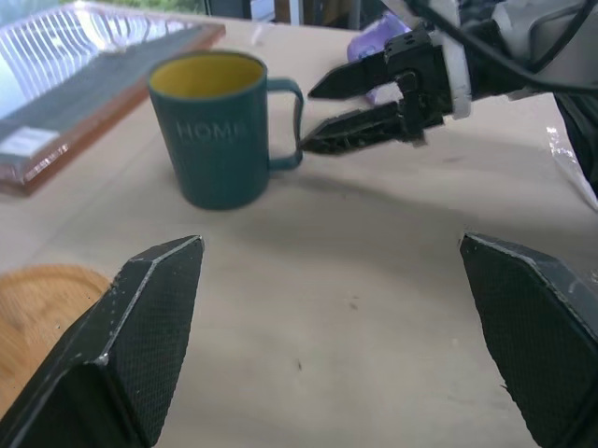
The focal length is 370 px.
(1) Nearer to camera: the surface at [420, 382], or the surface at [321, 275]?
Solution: surface at [420, 382]
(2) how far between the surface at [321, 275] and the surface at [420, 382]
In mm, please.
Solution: 85
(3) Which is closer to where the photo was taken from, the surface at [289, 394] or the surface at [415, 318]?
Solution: surface at [289, 394]
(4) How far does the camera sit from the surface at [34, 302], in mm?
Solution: 214
